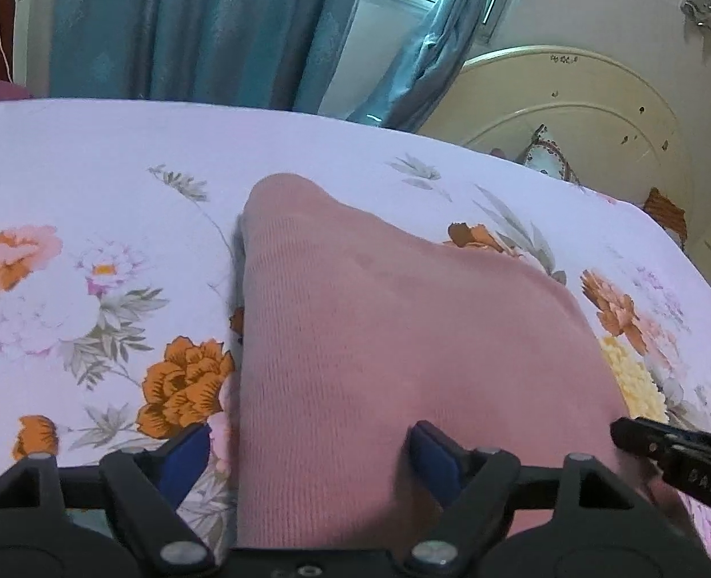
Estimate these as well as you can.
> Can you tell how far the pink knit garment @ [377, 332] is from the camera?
It's roughly 18.7 centimetres from the lens.
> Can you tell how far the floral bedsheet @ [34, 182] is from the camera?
It's roughly 24.1 centimetres from the lens.
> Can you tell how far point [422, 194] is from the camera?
It's roughly 39.0 centimetres from the lens.
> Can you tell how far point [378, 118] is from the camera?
It's roughly 123.2 centimetres from the lens.
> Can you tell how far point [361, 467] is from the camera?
It's roughly 13.3 centimetres from the lens.
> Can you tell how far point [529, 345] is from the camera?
It's roughly 24.0 centimetres from the lens.
